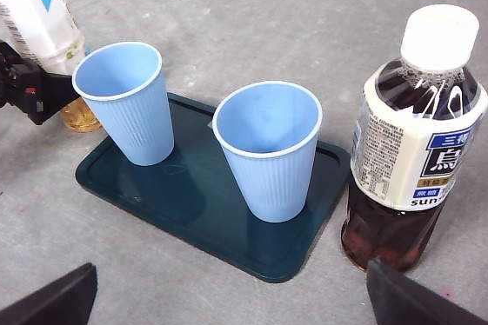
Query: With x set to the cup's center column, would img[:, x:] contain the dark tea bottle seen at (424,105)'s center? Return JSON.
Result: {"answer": "yes"}
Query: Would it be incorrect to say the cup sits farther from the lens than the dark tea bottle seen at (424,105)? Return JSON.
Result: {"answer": "no"}
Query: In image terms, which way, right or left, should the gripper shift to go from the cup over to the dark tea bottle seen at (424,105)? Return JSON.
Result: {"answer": "right"}
